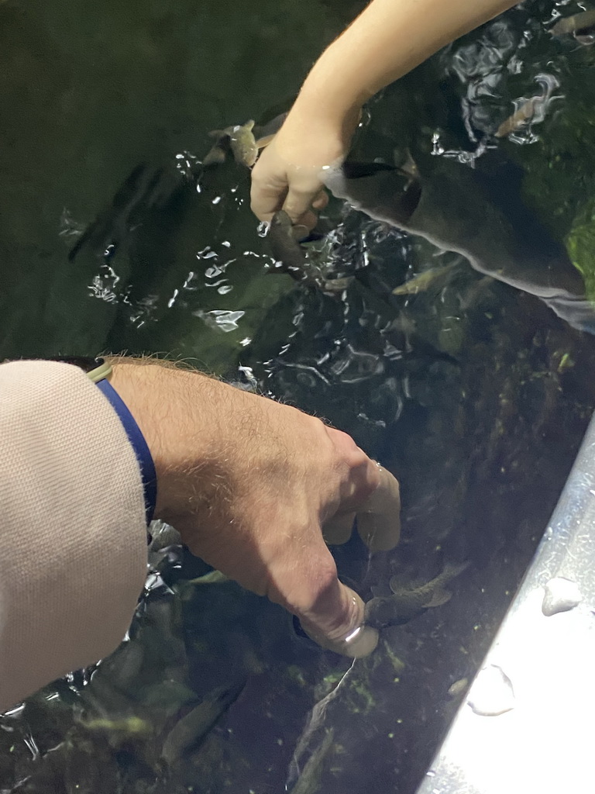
<question>Find the distance between the water droplet located at (491, 692) and the camera.</question>
<answer>47.1 cm.</answer>
<question>What depth does the camera see the blue wristband located at (136, 447) at?</question>
<answer>35.1 cm.</answer>
<question>What distance separates the small fish located at (410, 598) from the camera?</question>
<answer>49.1 cm.</answer>
<question>How far is the water droplet located at (491, 692) to the spot at pixel (428, 103)?</question>
<answer>33.0 cm.</answer>
<question>Looking at this photo, is the spot at pixel (202, 505) or the spot at pixel (215, 601) farther from where the picture was taken?</question>
<answer>The spot at pixel (215, 601).</answer>
<question>What margin of depth does the spot at pixel (428, 103) have over the spot at pixel (290, 560)?</question>
<answer>12.0 cm.</answer>
